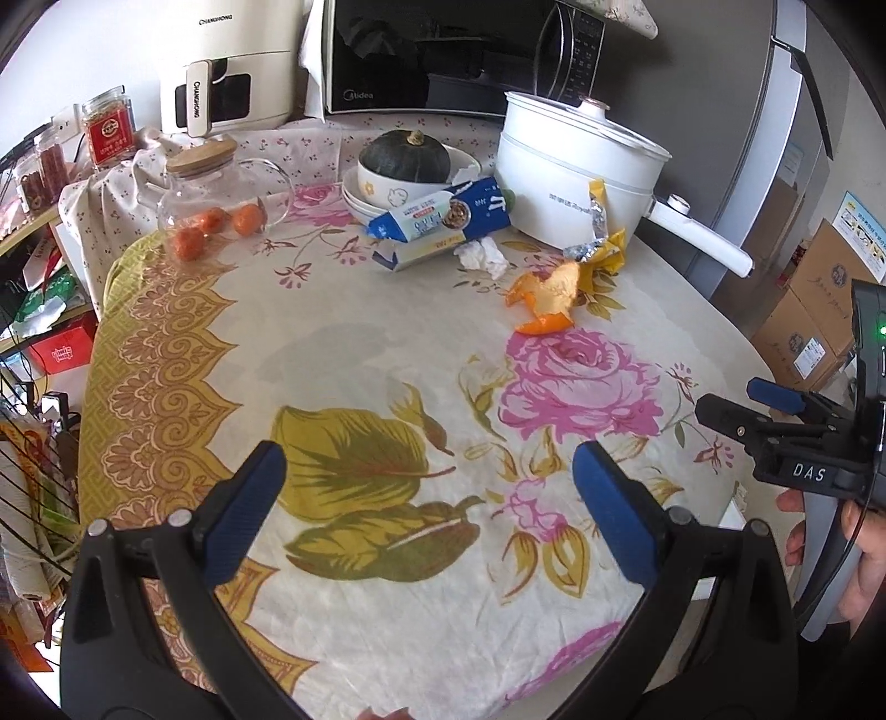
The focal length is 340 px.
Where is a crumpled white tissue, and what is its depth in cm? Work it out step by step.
Position in the image: (480, 256)
Endpoints: (470, 242), (496, 280)
Apparent size = sqrt((496 - 470)**2 + (280 - 242)**2) = 46 px
Real size ~ 4.6 cm
Depth = focal length * real size / apparent size = 340 * 4.6 / 46 = 34.0 cm
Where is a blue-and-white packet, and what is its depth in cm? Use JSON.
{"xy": [443, 219], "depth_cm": 30.1}
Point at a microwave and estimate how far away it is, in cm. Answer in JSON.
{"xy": [443, 56], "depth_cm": 34.6}
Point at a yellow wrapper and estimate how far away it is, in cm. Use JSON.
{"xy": [606, 252], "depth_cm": 32.1}
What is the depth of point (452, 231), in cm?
30.9
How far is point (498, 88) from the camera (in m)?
0.413
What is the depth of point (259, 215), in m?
0.348
